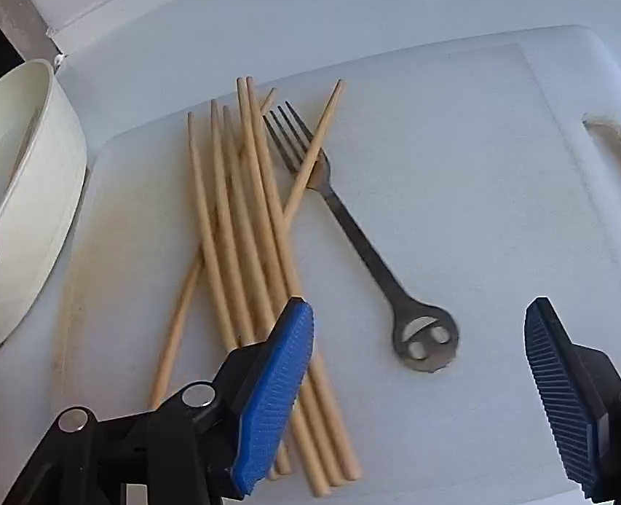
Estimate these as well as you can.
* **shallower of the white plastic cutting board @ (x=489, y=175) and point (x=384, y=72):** The white plastic cutting board @ (x=489, y=175).
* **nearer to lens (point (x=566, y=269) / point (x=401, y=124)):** Point (x=566, y=269).
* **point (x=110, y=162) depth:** 34 centimeters.
